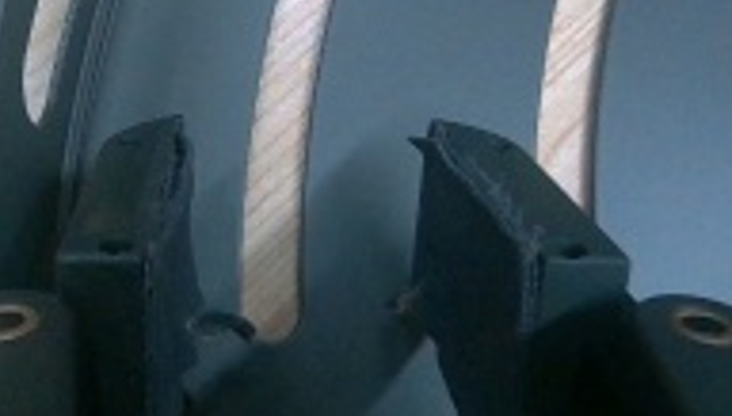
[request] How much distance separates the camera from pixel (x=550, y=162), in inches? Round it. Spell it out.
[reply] four inches
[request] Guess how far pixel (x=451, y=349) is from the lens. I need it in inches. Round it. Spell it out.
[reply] four inches
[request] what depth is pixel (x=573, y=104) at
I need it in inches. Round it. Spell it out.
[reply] four inches
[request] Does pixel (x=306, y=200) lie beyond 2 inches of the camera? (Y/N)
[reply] Y
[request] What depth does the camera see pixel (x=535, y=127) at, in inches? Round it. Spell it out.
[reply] four inches
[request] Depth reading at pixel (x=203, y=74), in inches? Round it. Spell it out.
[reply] four inches
